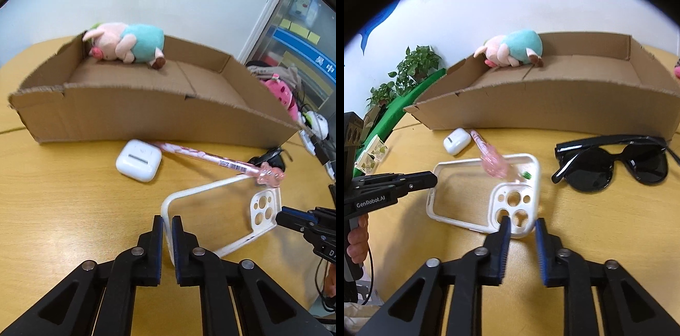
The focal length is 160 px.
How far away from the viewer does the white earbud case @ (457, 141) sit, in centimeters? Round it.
23
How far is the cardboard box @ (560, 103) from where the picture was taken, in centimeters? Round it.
15
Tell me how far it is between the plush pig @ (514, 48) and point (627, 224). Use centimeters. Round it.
41
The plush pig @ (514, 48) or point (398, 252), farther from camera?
plush pig @ (514, 48)
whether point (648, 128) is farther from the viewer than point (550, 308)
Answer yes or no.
yes
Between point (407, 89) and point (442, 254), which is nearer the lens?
point (442, 254)
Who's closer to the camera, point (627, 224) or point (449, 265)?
point (449, 265)
